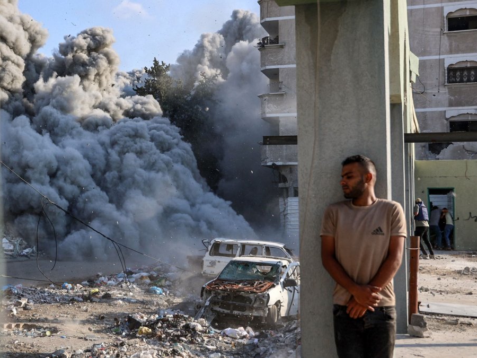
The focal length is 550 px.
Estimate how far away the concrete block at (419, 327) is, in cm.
603.9
